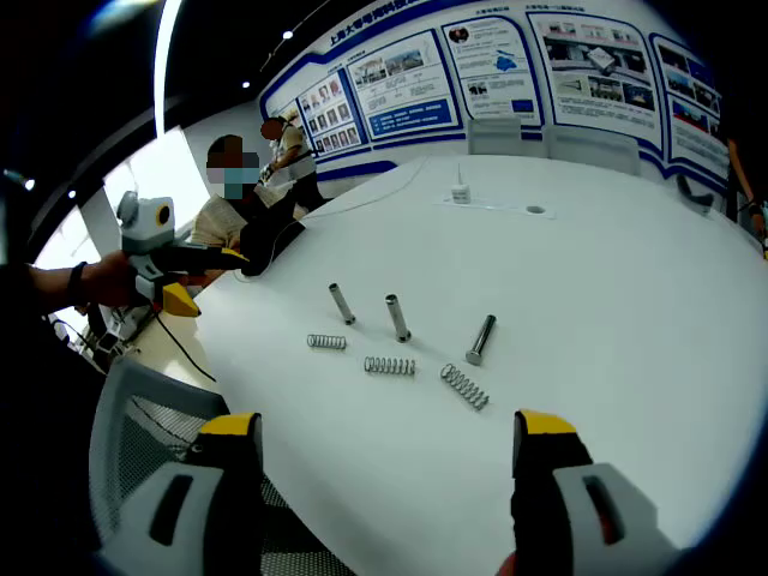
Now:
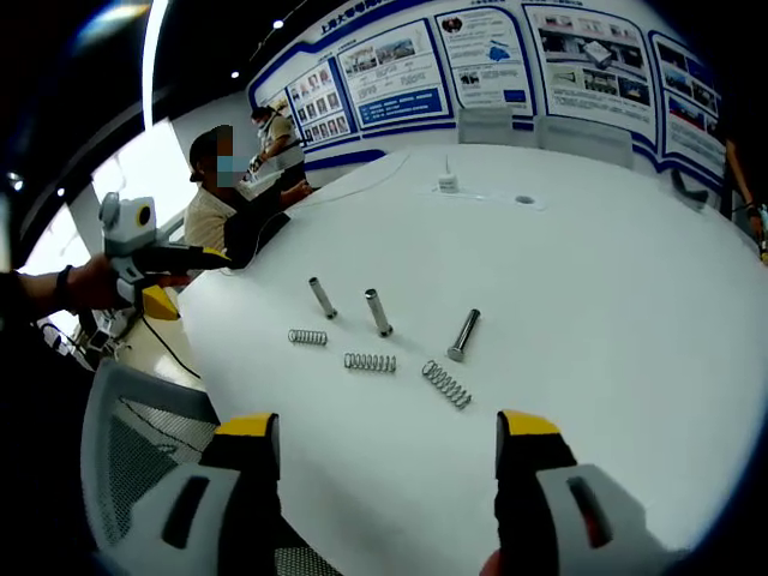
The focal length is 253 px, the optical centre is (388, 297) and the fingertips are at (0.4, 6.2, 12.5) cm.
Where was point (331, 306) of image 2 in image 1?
[350, 312]
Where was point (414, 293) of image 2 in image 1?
[431, 299]
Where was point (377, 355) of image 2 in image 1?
[397, 359]
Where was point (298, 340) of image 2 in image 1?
[316, 344]
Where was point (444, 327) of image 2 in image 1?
[461, 331]
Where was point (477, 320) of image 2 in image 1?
[493, 325]
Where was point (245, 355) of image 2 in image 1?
[262, 359]
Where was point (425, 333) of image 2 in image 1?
[442, 337]
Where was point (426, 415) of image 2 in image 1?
[445, 417]
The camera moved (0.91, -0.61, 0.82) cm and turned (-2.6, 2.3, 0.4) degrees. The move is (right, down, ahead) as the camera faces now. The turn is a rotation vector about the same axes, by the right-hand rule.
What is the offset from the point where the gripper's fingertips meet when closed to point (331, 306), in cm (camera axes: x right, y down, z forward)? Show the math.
Same point in image 1: (350, 312)
Lens distortion: small
Without the rotation = (350, 312) rotated by (2.6, -2.3, -0.4) degrees = (340, 301)
Disparity in x = 340 - 331 = 9 px, too small to triangulate
Depth by eye ~ 30.8 cm
Right of the camera ~ -7.1 cm
Down from the camera ~ 1.1 cm
From the fingertips = (right, down, depth) - fingertips = (-7.1, 1.1, 30.8) - (0.4, 6.2, 12.5) = (-7.5, -5.1, 18.3) cm
Between the fingers? no
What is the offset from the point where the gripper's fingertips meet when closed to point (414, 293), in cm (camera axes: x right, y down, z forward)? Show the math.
Same point in image 1: (431, 299)
Lens distortion: small
Without the rotation = (431, 299) rotated by (2.6, -2.3, -0.4) degrees = (421, 287)
Disparity in x = 421 - 414 = 7 px, too small to triangulate
Depth by eye ~ 30.7 cm
Right of the camera = (x - centre x) * depth / focal length = (414 - 388) * 30.7 / 253 = 3.2 cm
Down from the camera = (y - centre y) * depth / focal length = (293 - 297) * 30.7 / 253 = -0.5 cm
From the fingertips = (right, down, depth) - fingertips = (3.2, -0.5, 30.7) - (0.4, 6.2, 12.5) = (2.8, -6.7, 18.2) cm
Between the fingers? no
